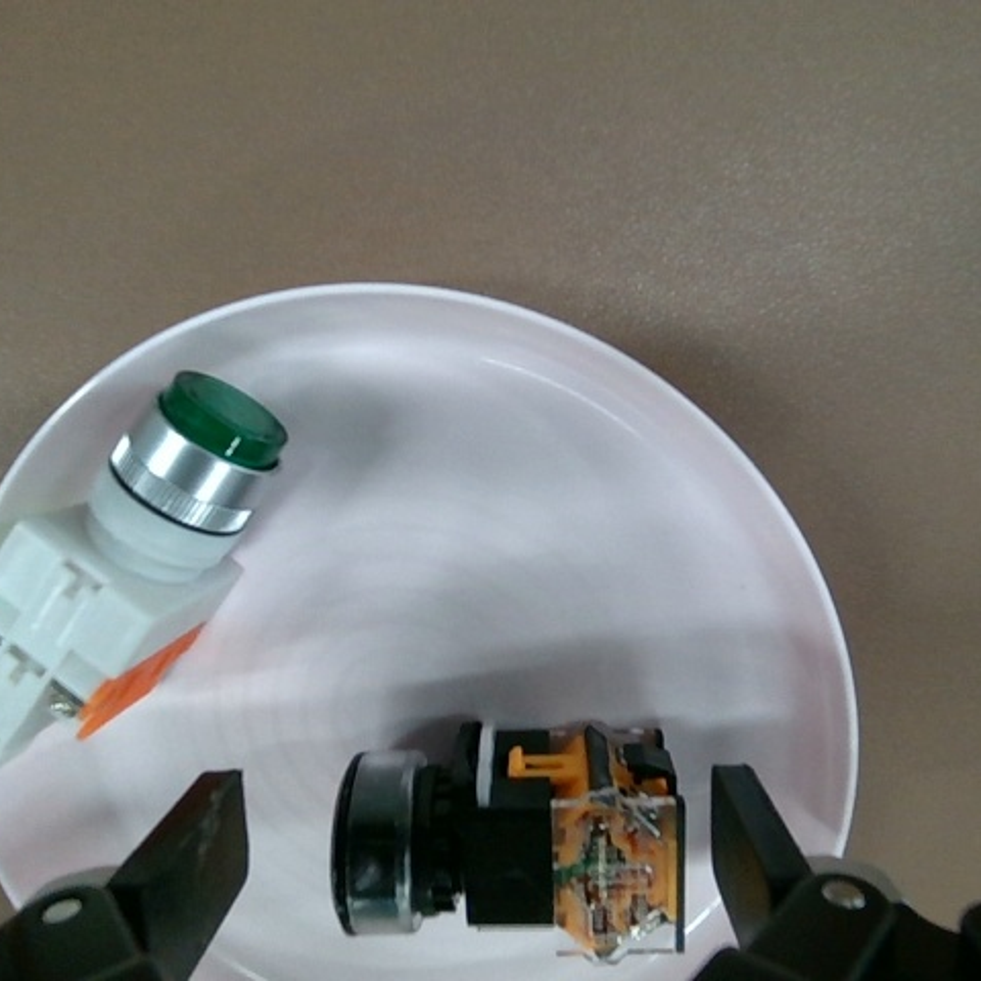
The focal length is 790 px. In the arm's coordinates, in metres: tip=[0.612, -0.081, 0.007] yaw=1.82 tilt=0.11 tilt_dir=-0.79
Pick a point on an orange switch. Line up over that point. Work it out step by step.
Orange switch: pixel (514, 851)
Spot straight below the gripper: (477, 781)
Gap right in the picture ≈ 0.009 m
Gap up in the picture ≈ -0.005 m
Picture right, in the arm's axes = (cos(yaw), sin(yaw)) = (cos(1.82), sin(1.82)) = (-0.247, 0.969)
Picture up, in the arm's axes = (-sin(yaw), cos(yaw)) = (-0.969, -0.247)
Move = gap right × picture right + gap up × picture up = 0.009 × (-0.247, 0.969) + (-0.005) × (-0.969, -0.247) = (0.003, 0.010) m
Goal = tip + move = (0.612, -0.081) + (0.003, 0.010) = (0.615, -0.071) m
Distance to move = √(0.003² + 0.010²) = 0.010 m
Lined up before the move (within 0.02 m)? 0.010 < 0.02, so yes
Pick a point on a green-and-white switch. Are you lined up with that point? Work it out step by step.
Green-and-white switch: pixel (117, 573)
Spot straight below the gripper: (477, 781)
Gap right in the picture ≈ -0.061 m
Gap up in the picture ≈ 0.049 m
Picture right, in the arm's axes = (cos(yaw), sin(yaw)) = (cos(1.82), sin(1.82)) = (-0.247, 0.969)
Picture up, in the arm's axes = (-sin(yaw), cos(yaw)) = (-0.969, -0.247)
Move = gap right × picture right + gap up × picture up = -0.061 × (-0.247, 0.969) + 0.049 × (-0.969, -0.247) = (-0.032, -0.071) m
Goal = tip + move = (0.612, -0.081) + (-0.032, -0.071) = (0.580, -0.152) m
Distance to move = √((-0.032)² + (-0.071)²) = 0.078 m
Lined up (within 0.02 m)? 0.078 ≥ 0.02, so no
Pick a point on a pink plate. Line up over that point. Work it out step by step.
Pink plate: pixel (528, 511)
Spot straight below the gripper: (477, 781)
Gap right in the picture ≈ 0.010 m
Gap up in the picture ≈ 0.055 m
Picture right, in the arm's axes = (cos(yaw), sin(yaw)) = (cos(1.82), sin(1.82)) = (-0.247, 0.969)
Picture up, in the arm's axes = (-sin(yaw), cos(yaw)) = (-0.969, -0.247)
Move = gap right × picture right + gap up × picture up = 0.010 × (-0.247, 0.969) + 0.055 × (-0.969, -0.247) = (-0.056, -0.004) m
Goal = tip + move = (0.612, -0.081) + (-0.056, -0.004) = (0.556, -0.085) m
Distance to move = √((-0.056)² + (-0.004)²) = 0.056 m
Lined up before the move (within 0.02 m)? 0.056 ≥ 0.02, so no
